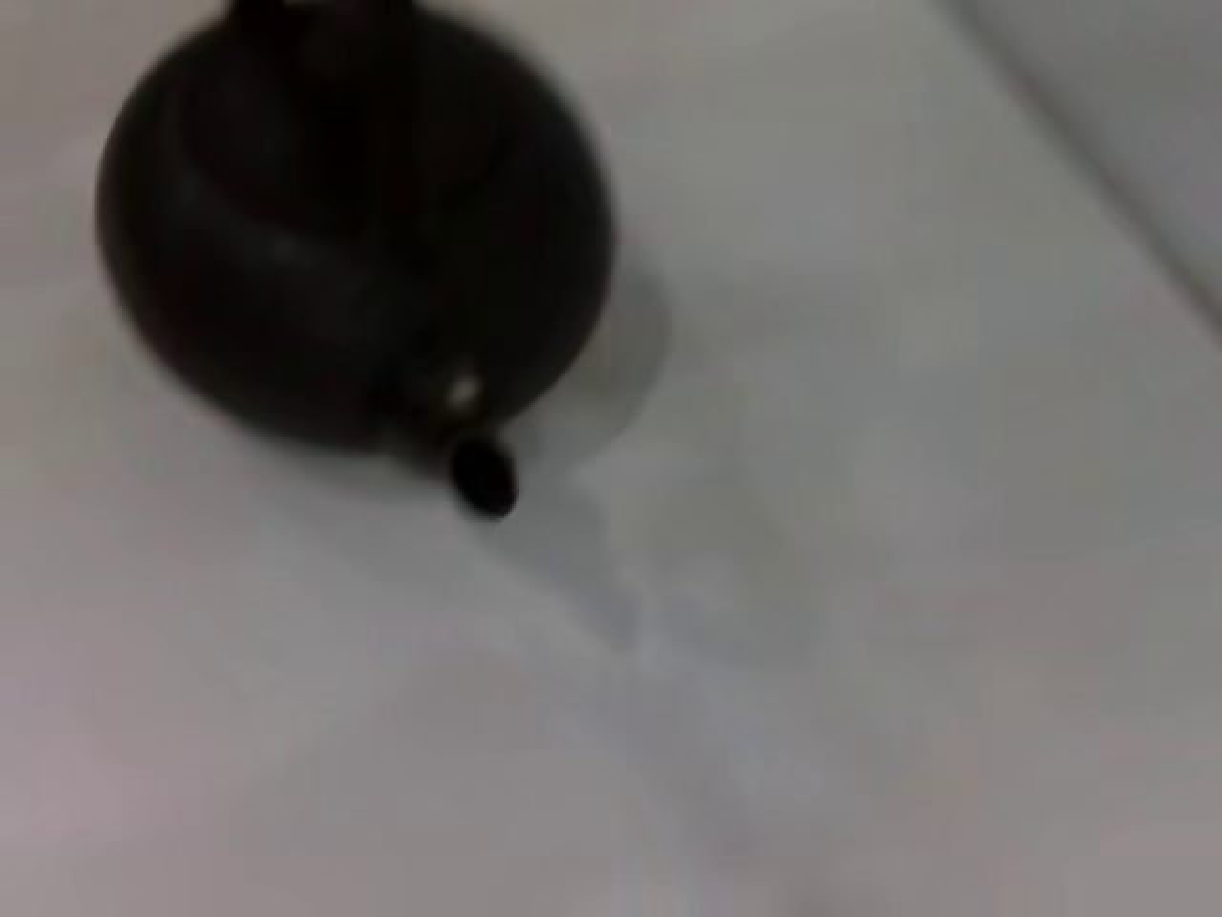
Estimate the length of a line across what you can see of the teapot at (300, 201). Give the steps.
Actual size ≈ 11.6 cm
Edge pixels: (112, 128), (597, 318)
Apparent size = √((597 − 112)² + (318 − 128)²) = 521 px
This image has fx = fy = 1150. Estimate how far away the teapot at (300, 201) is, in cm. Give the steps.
Distance from the camera = focal length × actual size ÷ apparent size = 1150 × 11.6 ÷ 521 = 25.6 cm
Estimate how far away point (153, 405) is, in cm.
30.3
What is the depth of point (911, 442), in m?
0.325
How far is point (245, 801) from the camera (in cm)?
26.0
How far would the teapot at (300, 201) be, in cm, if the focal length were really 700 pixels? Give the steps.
Distance from the camera = focal length × actual size ÷ apparent size = 700 × 11.6 ÷ 521 = 15.6 cm
